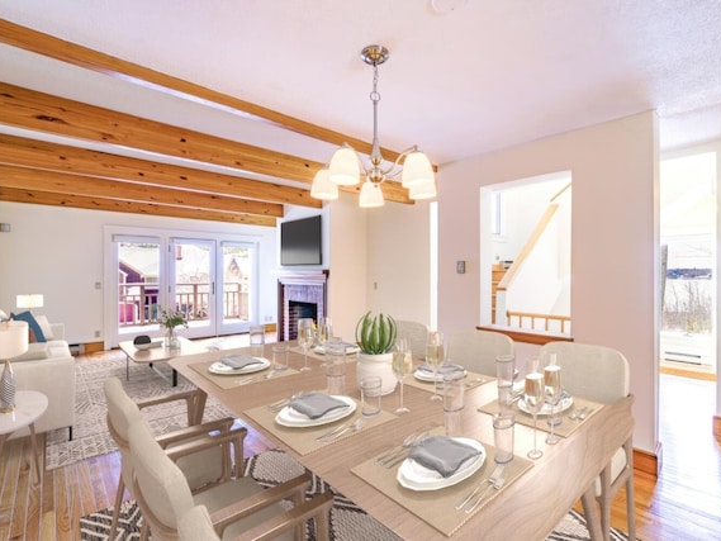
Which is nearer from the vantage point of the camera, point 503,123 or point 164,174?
point 503,123

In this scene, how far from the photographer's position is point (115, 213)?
5975 mm

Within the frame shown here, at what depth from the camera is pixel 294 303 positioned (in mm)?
5862

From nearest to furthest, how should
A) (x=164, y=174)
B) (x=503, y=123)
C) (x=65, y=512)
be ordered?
(x=65, y=512) → (x=503, y=123) → (x=164, y=174)

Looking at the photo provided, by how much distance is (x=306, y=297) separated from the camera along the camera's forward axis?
5.49 m

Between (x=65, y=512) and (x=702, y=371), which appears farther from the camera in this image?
(x=702, y=371)

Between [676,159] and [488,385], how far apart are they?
300 centimetres

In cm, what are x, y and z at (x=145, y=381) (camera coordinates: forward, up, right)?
(415, -127, -245)

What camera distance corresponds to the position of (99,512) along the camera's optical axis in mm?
1927

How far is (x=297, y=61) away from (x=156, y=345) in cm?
384

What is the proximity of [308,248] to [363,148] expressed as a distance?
8.81 ft

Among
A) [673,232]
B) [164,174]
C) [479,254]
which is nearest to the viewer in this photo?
[479,254]

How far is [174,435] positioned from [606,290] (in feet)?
9.27

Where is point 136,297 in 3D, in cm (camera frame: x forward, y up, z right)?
(630, -46, -386)

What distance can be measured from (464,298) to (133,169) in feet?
11.9

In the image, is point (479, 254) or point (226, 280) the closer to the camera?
point (479, 254)

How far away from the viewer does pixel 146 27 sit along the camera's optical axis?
163 cm

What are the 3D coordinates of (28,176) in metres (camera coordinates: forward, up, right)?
(4.31, 1.11, -3.91)

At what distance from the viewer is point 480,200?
339cm

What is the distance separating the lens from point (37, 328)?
12.8 ft

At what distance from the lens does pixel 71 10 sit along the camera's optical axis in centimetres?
153

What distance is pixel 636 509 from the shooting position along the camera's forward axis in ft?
6.46

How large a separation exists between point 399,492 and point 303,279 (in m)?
4.74
